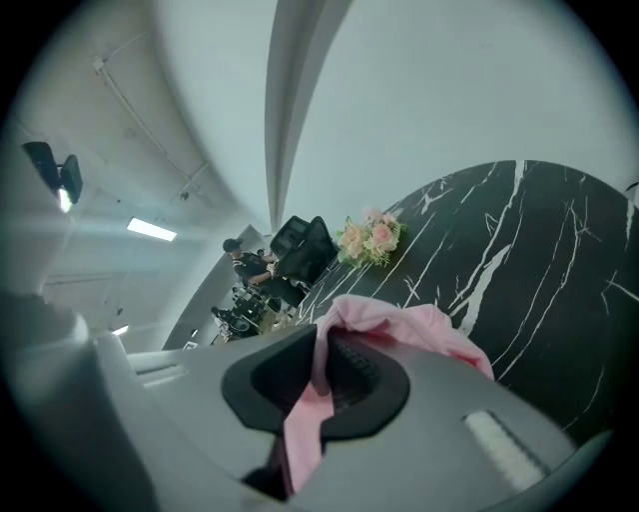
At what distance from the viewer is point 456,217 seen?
21.3 cm

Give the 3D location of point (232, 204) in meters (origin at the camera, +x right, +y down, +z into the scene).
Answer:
(-2.420, -1.239, 3.575)

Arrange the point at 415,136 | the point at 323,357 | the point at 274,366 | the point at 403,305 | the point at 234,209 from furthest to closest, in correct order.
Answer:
1. the point at 234,209
2. the point at 415,136
3. the point at 403,305
4. the point at 323,357
5. the point at 274,366

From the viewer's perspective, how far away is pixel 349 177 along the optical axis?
35.97 inches

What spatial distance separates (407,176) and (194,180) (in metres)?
3.252

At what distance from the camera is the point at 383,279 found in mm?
286

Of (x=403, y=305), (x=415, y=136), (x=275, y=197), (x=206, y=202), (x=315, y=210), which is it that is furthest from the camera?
(x=206, y=202)

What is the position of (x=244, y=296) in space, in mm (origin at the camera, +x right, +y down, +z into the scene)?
(-2423, 1401, 4226)

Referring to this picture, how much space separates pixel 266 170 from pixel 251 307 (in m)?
4.327

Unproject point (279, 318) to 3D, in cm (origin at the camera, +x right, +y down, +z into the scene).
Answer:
(-103.1, 158.8, 329.6)

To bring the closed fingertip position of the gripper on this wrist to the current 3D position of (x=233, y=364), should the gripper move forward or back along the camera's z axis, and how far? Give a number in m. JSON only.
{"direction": "back", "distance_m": 0.055}

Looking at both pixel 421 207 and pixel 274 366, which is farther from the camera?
pixel 421 207

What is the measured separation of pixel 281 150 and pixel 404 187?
972 millimetres

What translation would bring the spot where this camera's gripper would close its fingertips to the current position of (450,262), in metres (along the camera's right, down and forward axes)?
(0.190, -0.036, 0.071)

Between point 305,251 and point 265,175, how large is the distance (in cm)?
83.6

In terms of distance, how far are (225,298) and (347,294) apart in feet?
15.468

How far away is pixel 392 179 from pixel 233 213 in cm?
403.6

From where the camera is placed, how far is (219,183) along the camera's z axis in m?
2.810

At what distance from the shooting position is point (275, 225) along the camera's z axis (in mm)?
3202

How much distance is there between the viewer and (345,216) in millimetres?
1348

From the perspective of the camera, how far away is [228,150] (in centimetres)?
125.7

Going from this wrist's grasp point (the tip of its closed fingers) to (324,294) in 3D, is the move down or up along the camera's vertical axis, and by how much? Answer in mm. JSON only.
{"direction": "down", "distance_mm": 86}

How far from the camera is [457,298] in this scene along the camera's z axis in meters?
0.139

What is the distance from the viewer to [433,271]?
196mm

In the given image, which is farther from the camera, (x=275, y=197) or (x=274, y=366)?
(x=275, y=197)

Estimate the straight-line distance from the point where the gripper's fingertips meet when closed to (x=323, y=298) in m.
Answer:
0.362

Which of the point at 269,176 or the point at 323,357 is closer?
the point at 323,357
